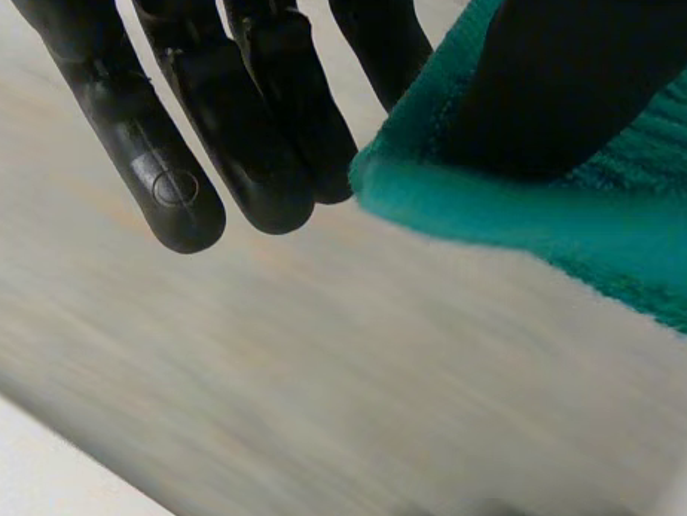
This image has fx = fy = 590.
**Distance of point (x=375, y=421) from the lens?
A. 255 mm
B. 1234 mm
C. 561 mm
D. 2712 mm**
C.

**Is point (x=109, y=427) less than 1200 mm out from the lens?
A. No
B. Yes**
B.

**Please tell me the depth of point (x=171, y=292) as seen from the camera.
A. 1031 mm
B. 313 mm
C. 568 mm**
C.

